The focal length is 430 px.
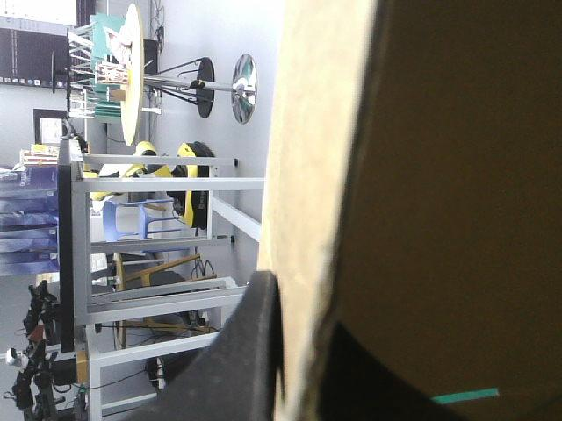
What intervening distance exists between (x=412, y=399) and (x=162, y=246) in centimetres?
348.0

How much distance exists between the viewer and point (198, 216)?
3495 millimetres

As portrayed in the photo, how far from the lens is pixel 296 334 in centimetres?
8.7

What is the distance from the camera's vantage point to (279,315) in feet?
0.333

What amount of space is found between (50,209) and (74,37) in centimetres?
206.1

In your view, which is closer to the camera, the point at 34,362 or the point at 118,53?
the point at 34,362

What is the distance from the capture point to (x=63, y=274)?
1.840 m

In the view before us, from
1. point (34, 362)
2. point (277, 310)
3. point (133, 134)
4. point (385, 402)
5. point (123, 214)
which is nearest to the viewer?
point (385, 402)

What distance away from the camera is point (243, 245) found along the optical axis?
295.3cm

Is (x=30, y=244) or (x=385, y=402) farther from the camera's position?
(x=30, y=244)

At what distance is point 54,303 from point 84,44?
2.371 m

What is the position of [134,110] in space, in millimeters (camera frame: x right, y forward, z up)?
(-944, 2880, 516)

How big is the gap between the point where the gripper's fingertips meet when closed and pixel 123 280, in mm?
3561

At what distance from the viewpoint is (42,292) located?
2446 millimetres

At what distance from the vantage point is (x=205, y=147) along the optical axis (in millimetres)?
3680

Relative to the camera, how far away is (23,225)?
2.371m

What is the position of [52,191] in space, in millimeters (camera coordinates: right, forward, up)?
(-1218, 2366, -15)

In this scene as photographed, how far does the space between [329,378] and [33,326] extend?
107.62 inches

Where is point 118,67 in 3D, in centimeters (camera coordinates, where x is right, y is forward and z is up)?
(-119.8, 329.9, 92.1)

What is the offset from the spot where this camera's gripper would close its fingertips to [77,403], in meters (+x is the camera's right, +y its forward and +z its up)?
(-0.909, 1.871, -0.943)

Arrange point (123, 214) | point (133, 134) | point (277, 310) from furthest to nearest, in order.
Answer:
1. point (123, 214)
2. point (133, 134)
3. point (277, 310)

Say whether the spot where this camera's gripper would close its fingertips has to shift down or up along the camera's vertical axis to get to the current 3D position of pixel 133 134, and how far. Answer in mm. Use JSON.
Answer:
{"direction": "up", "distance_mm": 400}

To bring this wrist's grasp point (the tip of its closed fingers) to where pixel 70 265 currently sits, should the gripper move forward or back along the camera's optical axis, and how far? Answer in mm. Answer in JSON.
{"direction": "forward", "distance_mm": 1726}

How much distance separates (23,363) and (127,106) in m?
1.934

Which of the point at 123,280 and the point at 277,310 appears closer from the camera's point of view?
the point at 277,310

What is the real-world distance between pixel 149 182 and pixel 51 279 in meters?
1.218

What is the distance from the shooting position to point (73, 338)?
1.864 metres
